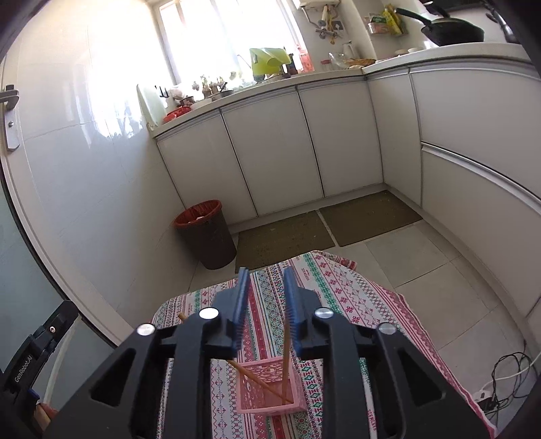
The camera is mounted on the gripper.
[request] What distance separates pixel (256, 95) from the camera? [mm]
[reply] The depth is 889 millimetres.
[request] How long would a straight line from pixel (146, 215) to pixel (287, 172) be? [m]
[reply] approx 0.739 metres
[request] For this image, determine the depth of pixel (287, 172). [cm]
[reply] 109.6 centimetres or so.
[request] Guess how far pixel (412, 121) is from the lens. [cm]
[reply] That's 64.2 centimetres.
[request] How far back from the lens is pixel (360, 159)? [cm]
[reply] That's 106.0 centimetres.
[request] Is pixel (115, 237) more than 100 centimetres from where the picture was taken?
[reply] No
